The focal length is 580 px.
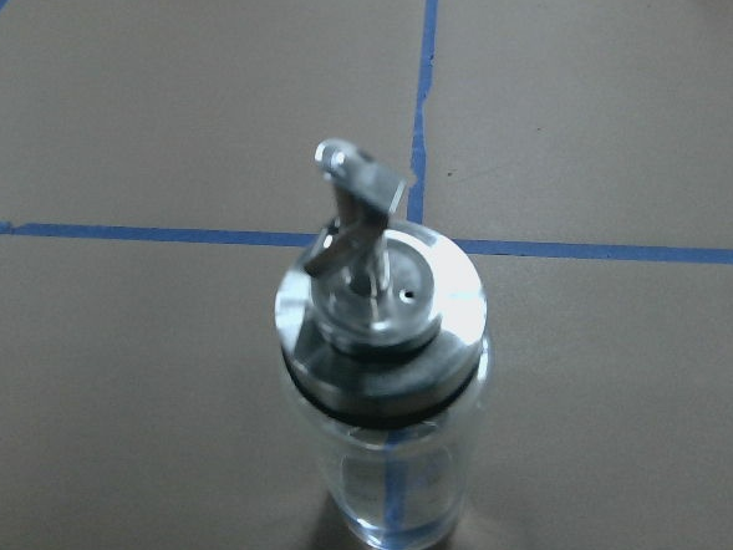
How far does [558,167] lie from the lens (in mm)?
373

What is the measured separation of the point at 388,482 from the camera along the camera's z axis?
0.598ft

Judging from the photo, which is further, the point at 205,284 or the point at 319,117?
the point at 319,117

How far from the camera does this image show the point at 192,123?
41.9cm

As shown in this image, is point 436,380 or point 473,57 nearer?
point 436,380

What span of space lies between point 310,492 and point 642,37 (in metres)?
0.403

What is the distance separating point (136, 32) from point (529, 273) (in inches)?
15.20

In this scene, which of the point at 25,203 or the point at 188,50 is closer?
the point at 25,203

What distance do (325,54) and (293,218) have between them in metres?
0.164

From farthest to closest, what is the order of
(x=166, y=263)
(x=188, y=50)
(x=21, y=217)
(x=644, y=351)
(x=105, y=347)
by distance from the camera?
1. (x=188, y=50)
2. (x=21, y=217)
3. (x=166, y=263)
4. (x=105, y=347)
5. (x=644, y=351)

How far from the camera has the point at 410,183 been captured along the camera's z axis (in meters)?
0.375

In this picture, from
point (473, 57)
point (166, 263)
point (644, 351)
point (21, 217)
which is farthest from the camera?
point (473, 57)

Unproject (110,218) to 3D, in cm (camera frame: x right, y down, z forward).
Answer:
(-16.9, -3.7, 37.6)

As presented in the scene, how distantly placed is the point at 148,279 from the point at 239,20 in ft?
0.845

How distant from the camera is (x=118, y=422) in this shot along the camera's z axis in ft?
0.989

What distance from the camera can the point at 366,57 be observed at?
446mm

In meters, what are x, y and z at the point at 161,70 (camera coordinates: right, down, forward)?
(-0.164, -0.163, 0.454)

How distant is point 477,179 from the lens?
373mm

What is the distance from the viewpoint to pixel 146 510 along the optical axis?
0.277 meters

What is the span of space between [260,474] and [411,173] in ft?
0.681

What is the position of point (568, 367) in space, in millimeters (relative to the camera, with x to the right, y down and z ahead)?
(105, 48, 301)

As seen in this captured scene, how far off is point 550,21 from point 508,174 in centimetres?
16.7

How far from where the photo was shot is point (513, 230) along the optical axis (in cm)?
34.9
